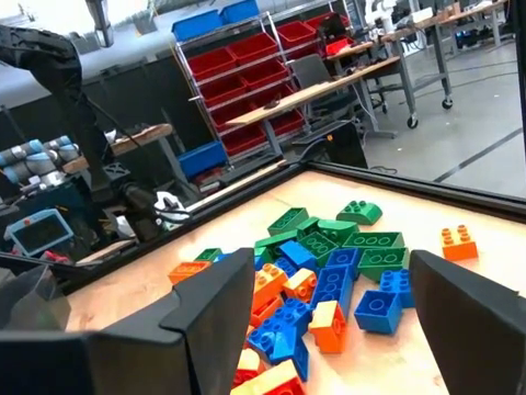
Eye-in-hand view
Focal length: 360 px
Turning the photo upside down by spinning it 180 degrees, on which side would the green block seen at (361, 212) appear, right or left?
left
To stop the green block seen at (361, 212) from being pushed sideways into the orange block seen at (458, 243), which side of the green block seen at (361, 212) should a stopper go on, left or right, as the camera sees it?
right
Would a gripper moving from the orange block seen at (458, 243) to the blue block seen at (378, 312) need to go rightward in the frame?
no
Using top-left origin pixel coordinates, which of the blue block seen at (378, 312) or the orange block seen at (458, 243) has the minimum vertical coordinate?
the orange block
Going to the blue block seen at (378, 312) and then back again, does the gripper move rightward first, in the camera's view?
yes
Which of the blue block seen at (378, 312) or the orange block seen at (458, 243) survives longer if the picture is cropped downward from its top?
the blue block
